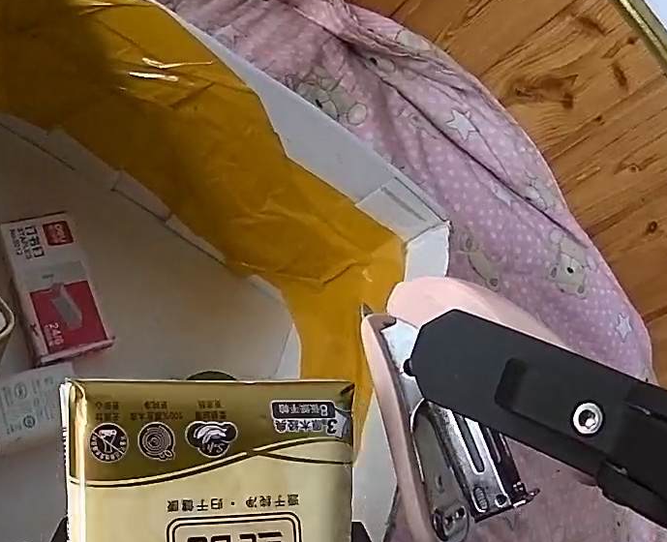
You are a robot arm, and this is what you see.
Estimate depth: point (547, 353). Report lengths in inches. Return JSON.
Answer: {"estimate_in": 4.1}
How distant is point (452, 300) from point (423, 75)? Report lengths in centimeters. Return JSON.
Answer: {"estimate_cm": 41.1}
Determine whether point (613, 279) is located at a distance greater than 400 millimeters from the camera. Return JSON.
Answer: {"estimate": true}
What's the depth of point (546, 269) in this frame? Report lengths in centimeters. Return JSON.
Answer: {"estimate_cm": 51.8}
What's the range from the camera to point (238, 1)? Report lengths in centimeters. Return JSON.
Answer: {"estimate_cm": 45.2}
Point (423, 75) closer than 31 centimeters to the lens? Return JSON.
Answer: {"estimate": false}
